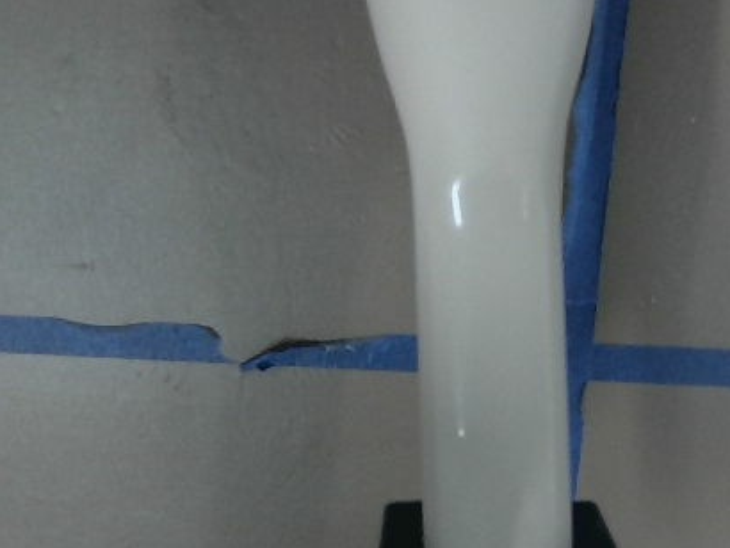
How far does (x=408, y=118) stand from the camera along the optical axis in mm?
126

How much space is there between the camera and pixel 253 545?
8.78 inches

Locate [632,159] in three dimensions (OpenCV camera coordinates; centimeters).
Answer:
(5.8, -2.5, 17.6)

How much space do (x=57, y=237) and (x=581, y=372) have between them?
127 millimetres

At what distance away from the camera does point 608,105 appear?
0.172m

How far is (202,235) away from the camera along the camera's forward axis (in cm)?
19.3

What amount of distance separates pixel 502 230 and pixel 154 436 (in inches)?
5.02

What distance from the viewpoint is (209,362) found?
0.205 meters

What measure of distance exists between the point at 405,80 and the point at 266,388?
104mm

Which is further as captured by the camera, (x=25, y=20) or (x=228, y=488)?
(x=228, y=488)

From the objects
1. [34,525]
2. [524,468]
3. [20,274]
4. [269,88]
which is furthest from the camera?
[34,525]

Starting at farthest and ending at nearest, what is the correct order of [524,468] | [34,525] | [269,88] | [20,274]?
1. [34,525]
2. [20,274]
3. [269,88]
4. [524,468]

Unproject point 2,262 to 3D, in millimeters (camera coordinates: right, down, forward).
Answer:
(-85, -3, 201)

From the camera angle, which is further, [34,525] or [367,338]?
[34,525]

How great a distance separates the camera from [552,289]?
0.123 m

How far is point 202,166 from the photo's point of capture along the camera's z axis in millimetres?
187

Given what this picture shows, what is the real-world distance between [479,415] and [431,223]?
1.17 inches

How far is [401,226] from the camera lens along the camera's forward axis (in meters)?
0.187

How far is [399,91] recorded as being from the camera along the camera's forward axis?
0.413 feet

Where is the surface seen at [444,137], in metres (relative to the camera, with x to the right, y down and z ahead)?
(0.012, -0.020, 0.121)

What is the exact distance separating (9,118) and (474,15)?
11.8 cm

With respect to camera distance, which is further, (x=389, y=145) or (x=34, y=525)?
(x=34, y=525)

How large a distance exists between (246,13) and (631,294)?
10.5 cm
